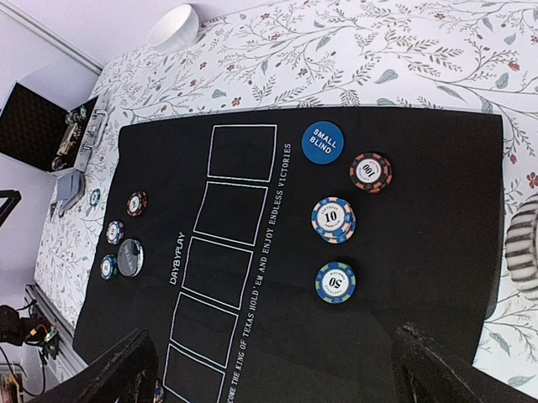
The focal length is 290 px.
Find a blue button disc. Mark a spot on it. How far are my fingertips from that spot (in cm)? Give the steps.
Where the fingertips would meet: at (274, 346), depth ≈ 9.3 cm
Blue button disc: at (322, 143), depth ≈ 31.1 cm
Forward = object depth - fingertip depth = 31.1 - 9.3 = 21.8 cm
Right of the fingertips ≈ 5.6 cm
Down from the fingertips ≈ -11.6 cm
Straight-line distance = √(forward² + right² + down²) = √(21.8² + 5.6² + (-11.6)²) = 25.3 cm
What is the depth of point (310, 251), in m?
0.294
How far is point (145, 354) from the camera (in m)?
0.086
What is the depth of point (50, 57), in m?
0.613
